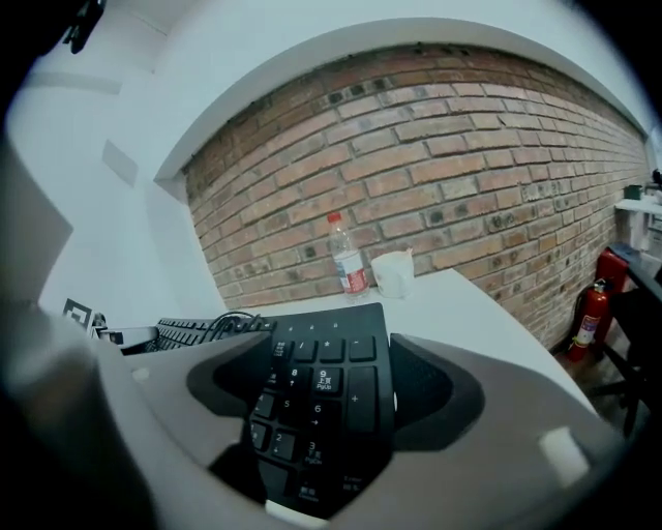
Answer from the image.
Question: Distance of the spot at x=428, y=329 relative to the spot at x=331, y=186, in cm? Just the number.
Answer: 39.3

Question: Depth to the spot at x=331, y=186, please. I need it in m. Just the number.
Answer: 0.399

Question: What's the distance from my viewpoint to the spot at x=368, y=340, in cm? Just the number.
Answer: 8.7

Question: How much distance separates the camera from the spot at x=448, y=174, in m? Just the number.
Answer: 0.317

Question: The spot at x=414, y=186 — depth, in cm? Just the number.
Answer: 35.0

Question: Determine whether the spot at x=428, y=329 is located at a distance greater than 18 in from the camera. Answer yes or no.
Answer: No

